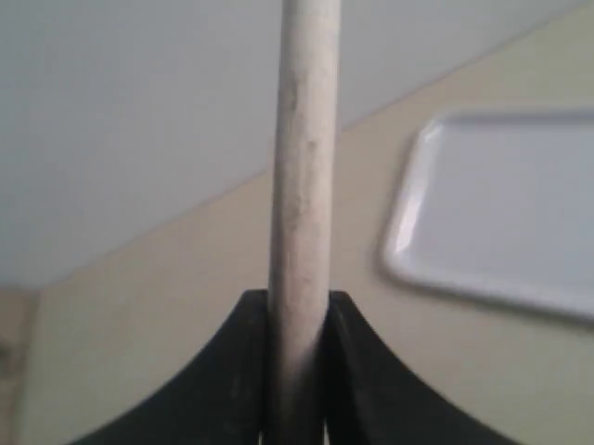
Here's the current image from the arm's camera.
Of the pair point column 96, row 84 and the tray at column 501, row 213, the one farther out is point column 96, row 84.
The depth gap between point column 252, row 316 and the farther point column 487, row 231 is 254mm.
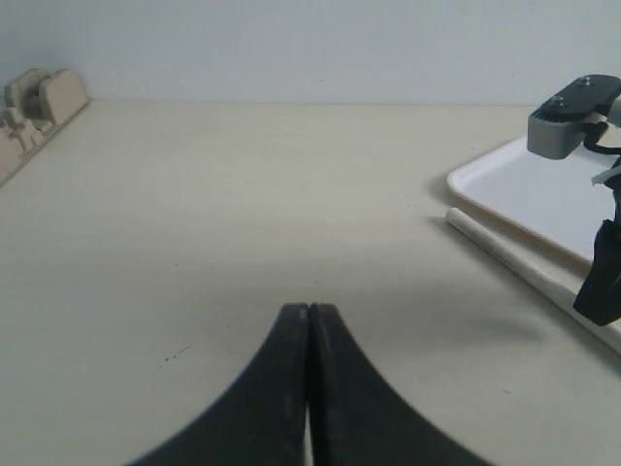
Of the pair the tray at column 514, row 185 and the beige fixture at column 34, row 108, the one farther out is the beige fixture.
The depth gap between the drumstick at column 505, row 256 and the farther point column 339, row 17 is 196mm.
